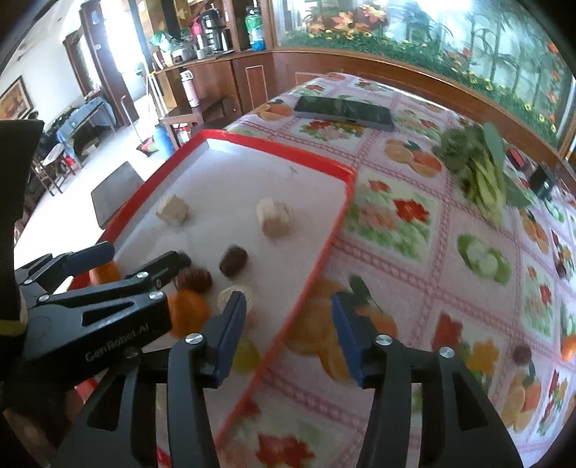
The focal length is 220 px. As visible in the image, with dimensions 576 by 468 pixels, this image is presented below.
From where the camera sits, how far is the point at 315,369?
136 mm

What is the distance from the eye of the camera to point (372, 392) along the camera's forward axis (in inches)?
4.76

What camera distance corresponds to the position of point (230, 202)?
0.708ft

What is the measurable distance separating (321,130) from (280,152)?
0.354 feet

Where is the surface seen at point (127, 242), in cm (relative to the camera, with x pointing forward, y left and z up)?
(19.7, 17.3, -0.3)

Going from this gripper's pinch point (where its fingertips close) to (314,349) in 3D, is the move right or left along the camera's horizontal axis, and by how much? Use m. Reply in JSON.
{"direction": "right", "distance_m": 0.019}

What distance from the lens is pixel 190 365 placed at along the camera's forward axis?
0.198ft

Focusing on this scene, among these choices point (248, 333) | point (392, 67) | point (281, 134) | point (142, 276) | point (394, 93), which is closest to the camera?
point (142, 276)

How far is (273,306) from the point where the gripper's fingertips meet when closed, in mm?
35

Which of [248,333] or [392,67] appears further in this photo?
[392,67]

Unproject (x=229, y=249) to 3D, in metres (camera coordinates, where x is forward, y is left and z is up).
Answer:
(0.171, 0.045, -0.008)

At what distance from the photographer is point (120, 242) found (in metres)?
0.19

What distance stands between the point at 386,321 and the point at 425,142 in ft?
0.92

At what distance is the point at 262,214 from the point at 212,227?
0.05 metres

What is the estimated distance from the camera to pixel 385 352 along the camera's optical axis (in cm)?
6.7

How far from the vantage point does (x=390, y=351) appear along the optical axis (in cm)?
6.7

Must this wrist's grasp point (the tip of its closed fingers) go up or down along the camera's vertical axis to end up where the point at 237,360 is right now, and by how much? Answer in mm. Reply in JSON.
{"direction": "down", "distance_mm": 43}

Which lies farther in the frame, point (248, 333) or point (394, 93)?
point (394, 93)

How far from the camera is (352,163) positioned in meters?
0.25

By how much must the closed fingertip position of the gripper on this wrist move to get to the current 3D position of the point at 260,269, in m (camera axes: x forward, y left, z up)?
(0.047, 0.021, 0.013)

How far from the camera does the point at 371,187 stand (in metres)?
0.22

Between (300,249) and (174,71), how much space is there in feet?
6.65

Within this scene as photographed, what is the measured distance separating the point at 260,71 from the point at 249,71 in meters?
0.06

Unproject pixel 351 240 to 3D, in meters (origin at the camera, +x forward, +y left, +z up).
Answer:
(0.190, -0.058, -0.001)

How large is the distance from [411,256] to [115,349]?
0.709 ft

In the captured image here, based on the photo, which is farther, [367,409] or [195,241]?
[195,241]

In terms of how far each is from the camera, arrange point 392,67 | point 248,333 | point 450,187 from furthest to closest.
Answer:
point 392,67
point 450,187
point 248,333
